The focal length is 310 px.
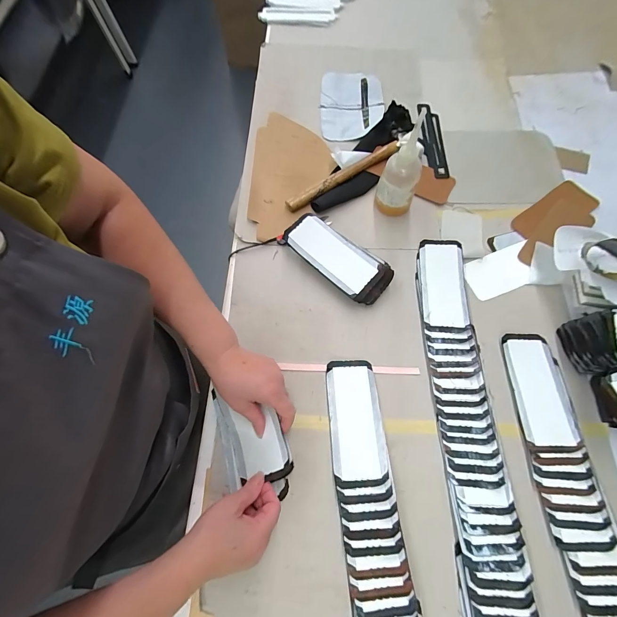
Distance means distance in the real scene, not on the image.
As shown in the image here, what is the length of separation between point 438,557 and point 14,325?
1.593 ft

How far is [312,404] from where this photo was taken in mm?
453

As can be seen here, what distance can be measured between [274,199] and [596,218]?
0.594m

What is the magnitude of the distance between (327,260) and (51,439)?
395 mm

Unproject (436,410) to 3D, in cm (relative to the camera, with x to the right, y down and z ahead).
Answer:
(18.2, 14.5, 44.5)

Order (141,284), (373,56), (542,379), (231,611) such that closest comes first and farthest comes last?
1. (141,284)
2. (231,611)
3. (542,379)
4. (373,56)

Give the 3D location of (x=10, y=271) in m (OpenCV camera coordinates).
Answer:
(-0.164, -0.020, 0.172)

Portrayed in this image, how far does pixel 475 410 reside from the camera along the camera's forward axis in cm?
43.6

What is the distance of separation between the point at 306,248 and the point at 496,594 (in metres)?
0.497

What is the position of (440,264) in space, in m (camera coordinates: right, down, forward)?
(0.221, -0.074, 0.524)

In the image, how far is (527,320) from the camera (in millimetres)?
494

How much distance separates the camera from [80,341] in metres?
0.205

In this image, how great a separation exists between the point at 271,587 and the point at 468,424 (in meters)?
0.324

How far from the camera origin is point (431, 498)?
403mm

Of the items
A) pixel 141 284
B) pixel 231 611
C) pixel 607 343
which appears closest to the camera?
pixel 141 284

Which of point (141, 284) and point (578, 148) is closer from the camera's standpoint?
point (141, 284)

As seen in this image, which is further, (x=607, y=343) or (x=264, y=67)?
(x=264, y=67)

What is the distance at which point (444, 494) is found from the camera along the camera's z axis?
40.3 cm

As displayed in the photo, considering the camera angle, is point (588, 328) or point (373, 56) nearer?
point (588, 328)

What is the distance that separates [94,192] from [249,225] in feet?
0.889

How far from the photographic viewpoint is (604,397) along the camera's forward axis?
455 mm

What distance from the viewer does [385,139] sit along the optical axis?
633 mm

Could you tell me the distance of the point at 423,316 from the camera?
48.9cm
